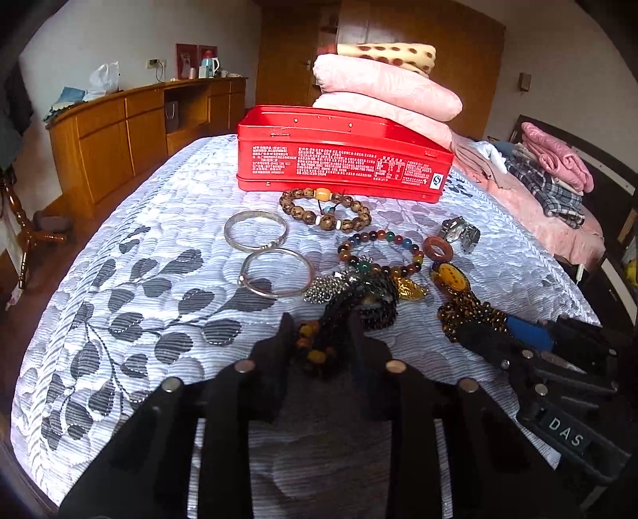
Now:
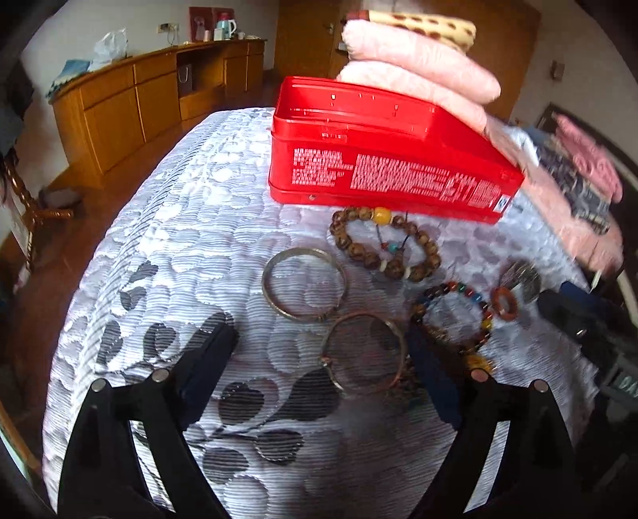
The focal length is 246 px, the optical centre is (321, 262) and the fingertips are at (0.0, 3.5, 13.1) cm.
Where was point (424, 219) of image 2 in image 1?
[363, 198]
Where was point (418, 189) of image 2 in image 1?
[352, 171]
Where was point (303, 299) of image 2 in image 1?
[253, 240]
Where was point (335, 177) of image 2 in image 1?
[284, 166]
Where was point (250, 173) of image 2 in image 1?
[224, 175]
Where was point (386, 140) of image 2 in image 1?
[321, 134]
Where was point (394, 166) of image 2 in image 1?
[328, 154]
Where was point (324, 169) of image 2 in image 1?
[275, 161]
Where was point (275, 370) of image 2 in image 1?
[226, 280]
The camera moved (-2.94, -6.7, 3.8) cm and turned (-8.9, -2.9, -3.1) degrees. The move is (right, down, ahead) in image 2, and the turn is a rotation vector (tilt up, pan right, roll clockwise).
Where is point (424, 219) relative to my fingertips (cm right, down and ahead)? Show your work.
Match in image 1: (363, 198)
Lens distortion: small
With the camera's turn undone = (363, 198) rotated by (8.9, 2.9, 3.1) degrees = (383, 157)
Shift in y = 157 - 219 = -62 px
Pixels from centre = 157 - 262 = -105 px
Depth = (focal length * move down - pixels from centre * move ahead) / shift = (246 * (-6.7) - (-105) * 3.8) / (-62) = (-1648.2 - (-399)) / (-62) = -1249.2 / (-62) = 20.1 cm
Right of the camera ≈ 9.2 cm
Down from the camera ≈ -3.8 cm
From the fingertips = (right, down, depth) - fingertips = (9.2, -3.8, 20.1) - (0.0, 3.5, 13.1) = (9.2, -7.3, 7.0) cm
Between the fingers? no
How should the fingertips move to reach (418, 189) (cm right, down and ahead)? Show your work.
Match in image 1: (352, 171)
Lens distortion: small
With the camera's turn undone = (352, 171) rotated by (8.9, 2.9, 3.1) degrees = (374, 126)
Shift in y = 126 - 189 = -63 px
Pixels from centre = 126 - 262 = -136 px
Depth = (focal length * move down - pixels from centre * move ahead) / shift = (246 * (-6.7) - (-136) * 3.8) / (-63) = (-1648.2 - (-516.8)) / (-63) = -1131.4 / (-63) = 18.0 cm
Right of the camera ≈ 7.8 cm
Down from the camera ≈ -5.8 cm
From the fingertips = (right, down, depth) - fingertips = (7.8, -5.8, 18.0) - (0.0, 3.5, 13.1) = (7.8, -9.3, 4.9) cm
Between the fingers? no
